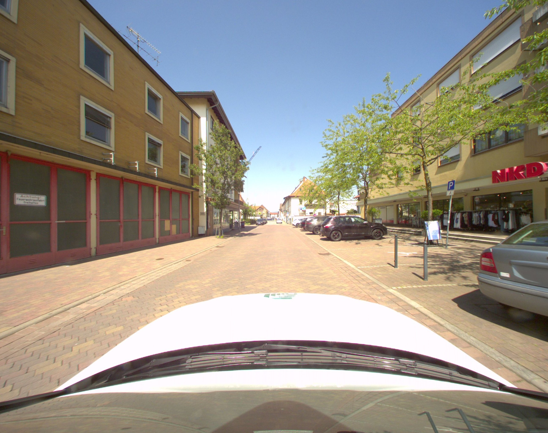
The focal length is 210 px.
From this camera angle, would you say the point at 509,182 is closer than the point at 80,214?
No

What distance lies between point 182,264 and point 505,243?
26.1 feet

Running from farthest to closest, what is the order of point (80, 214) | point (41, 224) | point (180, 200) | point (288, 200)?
point (288, 200) → point (180, 200) → point (80, 214) → point (41, 224)

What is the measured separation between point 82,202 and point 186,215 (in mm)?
7394

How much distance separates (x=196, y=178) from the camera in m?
17.0

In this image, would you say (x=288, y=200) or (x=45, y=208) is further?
(x=288, y=200)

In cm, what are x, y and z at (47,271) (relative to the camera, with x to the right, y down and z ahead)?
(-686, 165, 612)

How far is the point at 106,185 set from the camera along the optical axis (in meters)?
8.98

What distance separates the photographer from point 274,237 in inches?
635

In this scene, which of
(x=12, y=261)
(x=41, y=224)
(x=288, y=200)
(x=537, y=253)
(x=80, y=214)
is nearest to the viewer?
(x=537, y=253)

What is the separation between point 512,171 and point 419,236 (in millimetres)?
5407

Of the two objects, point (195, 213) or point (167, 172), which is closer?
point (167, 172)

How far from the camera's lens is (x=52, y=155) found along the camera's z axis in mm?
6697

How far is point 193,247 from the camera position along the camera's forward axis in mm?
11203

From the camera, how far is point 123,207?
388 inches

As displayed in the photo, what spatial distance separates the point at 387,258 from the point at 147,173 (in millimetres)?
12554

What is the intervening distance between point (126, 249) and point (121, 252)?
540 mm

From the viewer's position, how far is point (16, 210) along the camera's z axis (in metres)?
6.10

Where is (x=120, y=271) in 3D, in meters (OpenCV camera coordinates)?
(-4.62, 1.64, 6.01)

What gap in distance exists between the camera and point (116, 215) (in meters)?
9.41

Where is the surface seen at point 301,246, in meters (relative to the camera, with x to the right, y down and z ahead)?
(1.31, 1.70, 11.27)

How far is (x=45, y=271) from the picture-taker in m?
6.12

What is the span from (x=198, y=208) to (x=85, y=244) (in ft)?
30.8
